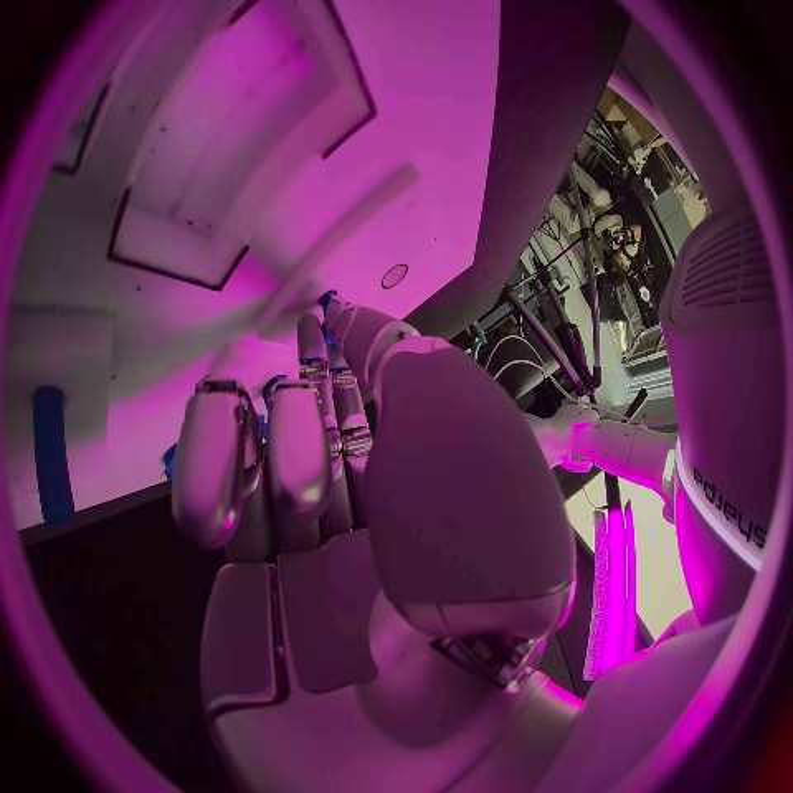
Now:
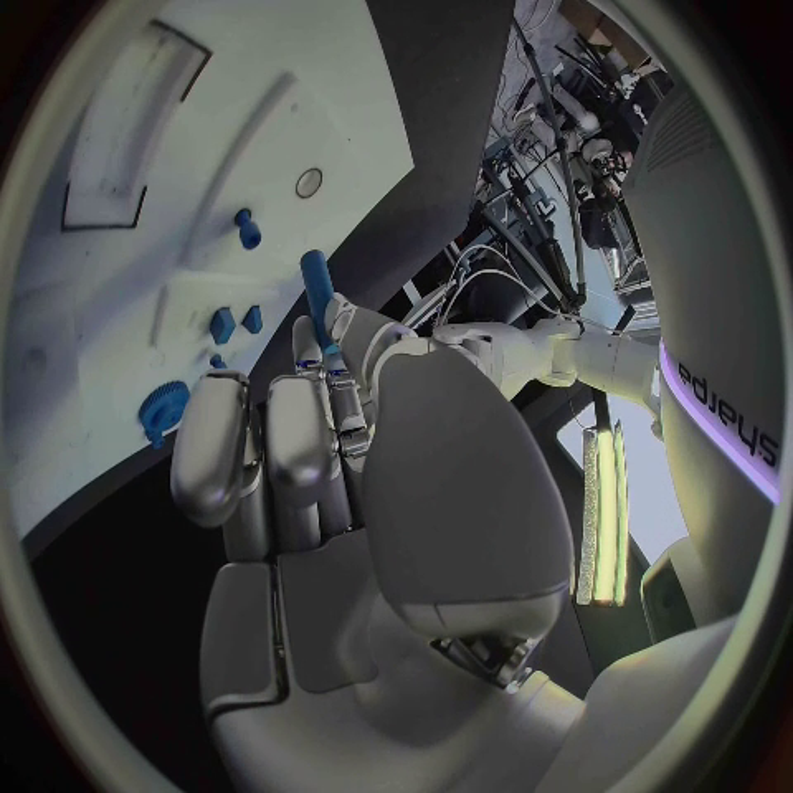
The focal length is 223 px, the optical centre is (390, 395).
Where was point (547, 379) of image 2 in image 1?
[567, 465]
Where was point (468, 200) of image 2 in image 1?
[500, 287]
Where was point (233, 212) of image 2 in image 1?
[321, 291]
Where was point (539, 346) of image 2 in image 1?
[561, 434]
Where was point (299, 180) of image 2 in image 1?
[388, 273]
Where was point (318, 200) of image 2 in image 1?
[396, 291]
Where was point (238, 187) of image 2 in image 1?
[333, 269]
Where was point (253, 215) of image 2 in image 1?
[338, 297]
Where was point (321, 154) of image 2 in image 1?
[412, 250]
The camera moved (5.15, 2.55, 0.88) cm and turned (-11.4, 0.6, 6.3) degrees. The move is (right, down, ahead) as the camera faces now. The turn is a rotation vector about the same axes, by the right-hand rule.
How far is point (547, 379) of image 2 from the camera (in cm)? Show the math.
In image 1: (567, 465)
Lens distortion: too large to triangulate
Depth by eye ≈ 37.4 cm
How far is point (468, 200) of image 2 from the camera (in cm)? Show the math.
In image 1: (500, 287)
Lens distortion: too large to triangulate
Depth by eye ≈ 38.1 cm
